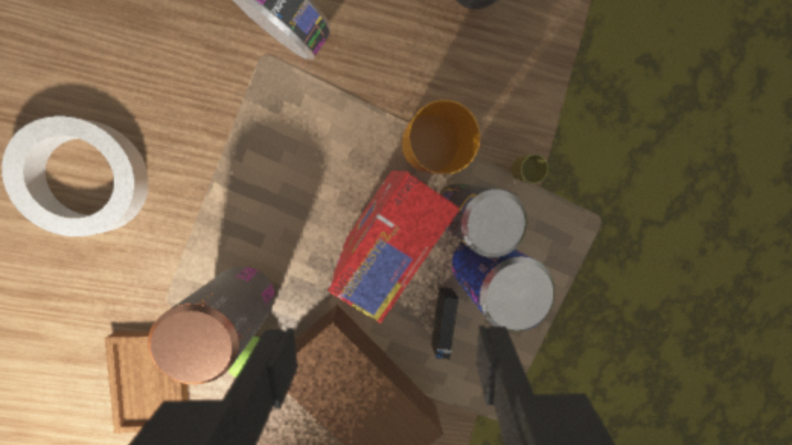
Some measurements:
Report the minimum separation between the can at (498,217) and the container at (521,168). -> Approx. 1.7 inches
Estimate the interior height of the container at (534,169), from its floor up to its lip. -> Approx. 1.0 inches
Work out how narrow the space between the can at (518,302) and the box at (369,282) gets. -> Approx. 2.7 inches
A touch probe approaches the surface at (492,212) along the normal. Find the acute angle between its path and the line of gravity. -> Approx. 0 degrees
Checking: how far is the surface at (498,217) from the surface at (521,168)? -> Approx. 4.9 inches
